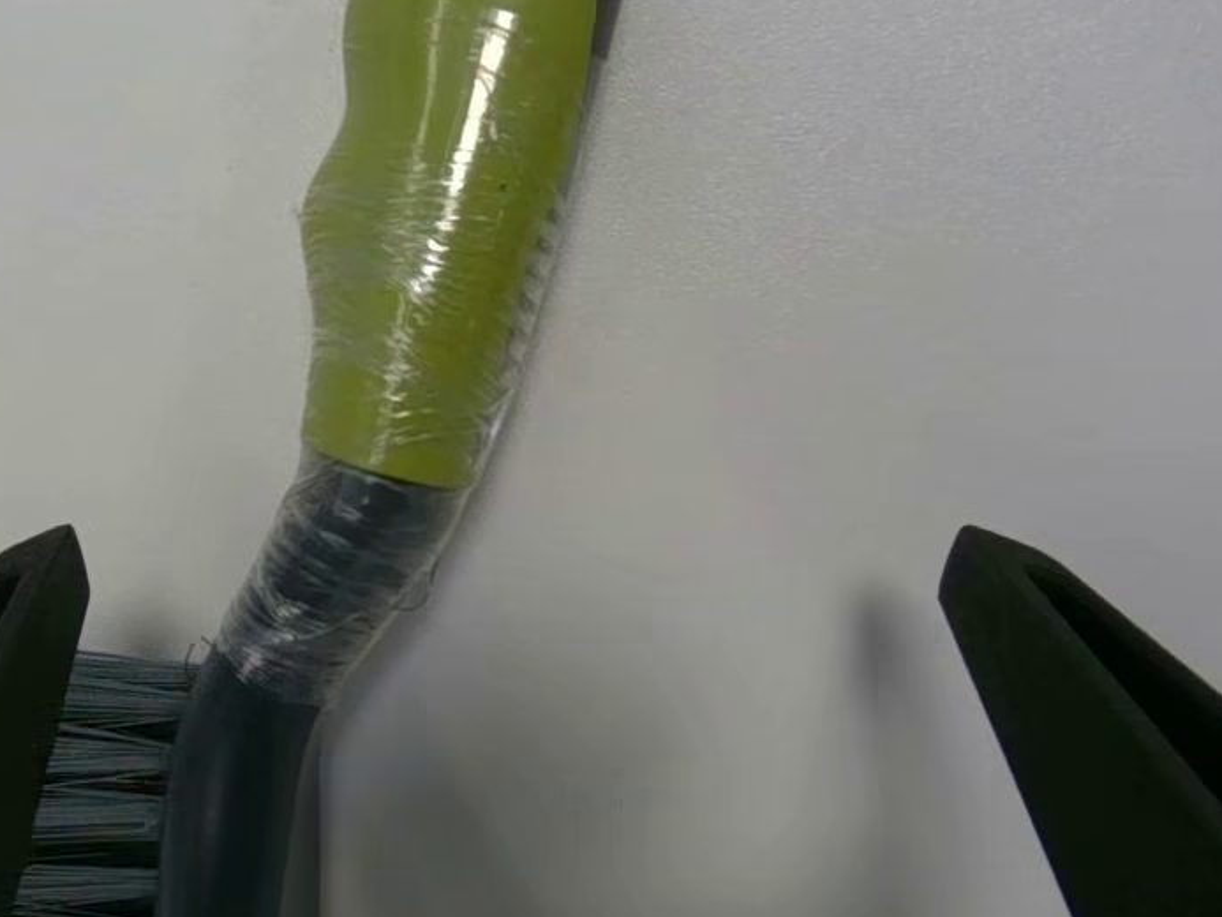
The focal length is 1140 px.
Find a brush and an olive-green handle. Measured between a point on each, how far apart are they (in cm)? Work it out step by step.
Brush: pixel (171, 872), depth ≈ 13.7 cm
Olive-green handle: pixel (431, 201), depth ≈ 12.1 cm
Gap in the image plane ≈ 8.1 cm
Depth gap = 13.7 - 12.1 = 1.6 cm
Straight-line distance = √(gap in the image plane² + depth gap²) = √(8.1² + 1.6²) = 8.3 cm
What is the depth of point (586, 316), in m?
0.150
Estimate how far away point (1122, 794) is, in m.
0.090
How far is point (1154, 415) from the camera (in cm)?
14.3
